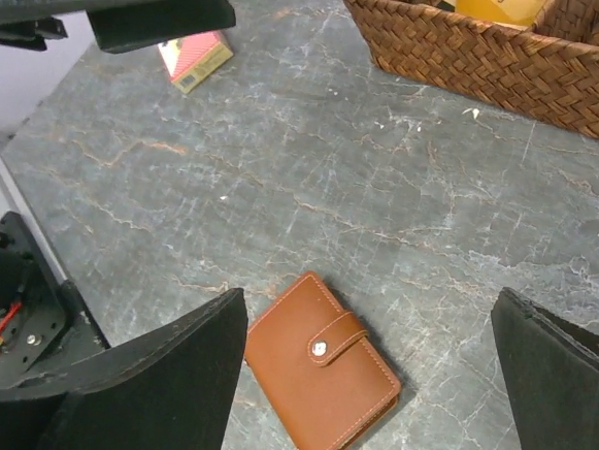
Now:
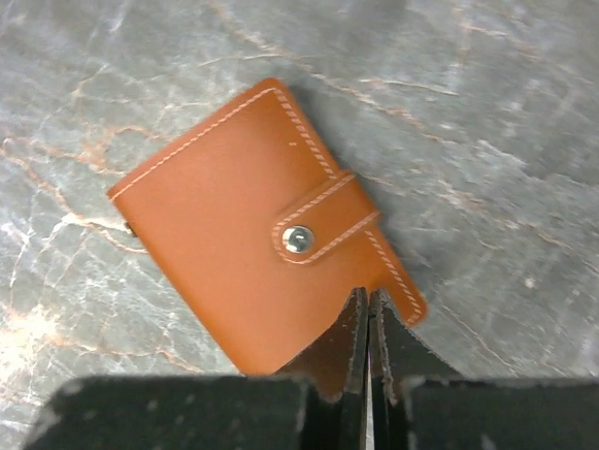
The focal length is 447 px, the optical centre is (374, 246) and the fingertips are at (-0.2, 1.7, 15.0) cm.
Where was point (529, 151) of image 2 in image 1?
[501, 251]
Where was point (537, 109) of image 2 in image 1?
[501, 228]
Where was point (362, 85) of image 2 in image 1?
[400, 234]
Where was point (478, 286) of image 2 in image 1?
[484, 342]
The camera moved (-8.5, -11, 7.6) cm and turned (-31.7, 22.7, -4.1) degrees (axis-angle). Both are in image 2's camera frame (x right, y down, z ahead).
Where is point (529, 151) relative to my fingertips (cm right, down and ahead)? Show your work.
Match in image 1: (501, 251)
Lens distortion: small
With the camera's turn undone = (501, 251) rotated by (31.7, -22.7, 4.1) degrees = (330, -18)
Parallax in x = 330 - 529 = -199 px
Pixels from centre = 330 - 374 = -44 px
Depth = (focal length * move right - pixels from centre * move ahead) / parallax = (447 * (-8.5) - (-44) * 7.6) / (-199) = (-3799.5 - (-334.4)) / (-199) = -3465.1 / (-199) = 17.4 cm
Right of the camera = (x - centre x) * depth / focal length = (529 - 374) * 17.4 / 447 = 6.0 cm
Down from the camera = (y - centre y) * depth / focal length = (151 - 246) * 17.4 / 447 = -3.7 cm
From the fingertips = (right, down, depth) - fingertips = (6.0, -3.7, 17.4) - (-0.2, 1.7, 15.0) = (6.2, -5.4, 2.4) cm
Between the fingers? no
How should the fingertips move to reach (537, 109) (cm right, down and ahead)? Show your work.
Match in image 1: (501, 228)
Lens distortion: small
With the camera's turn undone = (501, 228) rotated by (31.7, -22.7, 4.1) degrees = (334, -48)
Parallax in x = 334 - 537 = -203 px
Pixels from centre = 334 - 374 = -40 px
Depth = (focal length * move right - pixels from centre * move ahead) / parallax = (447 * (-8.5) - (-40) * 7.6) / (-203) = (-3799.5 - (-304)) / (-203) = -3495.5 / (-203) = 17.2 cm
Right of the camera = (x - centre x) * depth / focal length = (537 - 374) * 17.2 / 447 = 6.3 cm
Down from the camera = (y - centre y) * depth / focal length = (109 - 246) * 17.2 / 447 = -5.3 cm
From the fingertips = (right, down, depth) - fingertips = (6.3, -5.3, 17.2) - (-0.2, 1.7, 15.0) = (6.5, -7.0, 2.2) cm
Between the fingers? no
